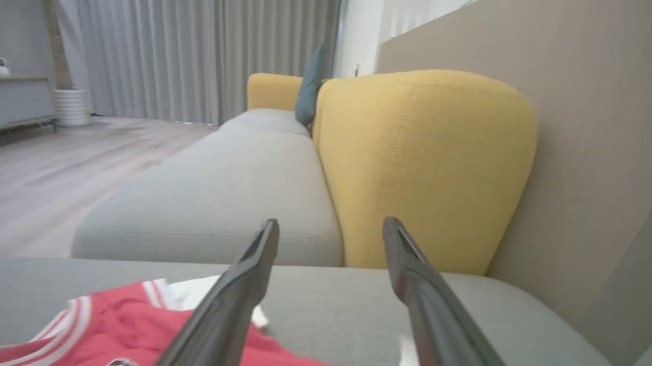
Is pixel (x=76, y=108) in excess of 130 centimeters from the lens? Yes.
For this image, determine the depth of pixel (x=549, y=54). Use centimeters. Around 49 centimeters.
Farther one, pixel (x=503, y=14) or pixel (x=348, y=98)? Pixel (x=348, y=98).
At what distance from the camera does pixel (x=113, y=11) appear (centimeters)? Around 302 centimeters.
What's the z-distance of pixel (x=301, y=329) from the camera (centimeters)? Around 27 centimeters.
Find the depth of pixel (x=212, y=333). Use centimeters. Around 6 centimeters.
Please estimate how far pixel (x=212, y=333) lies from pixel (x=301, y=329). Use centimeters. Around 25 centimeters.
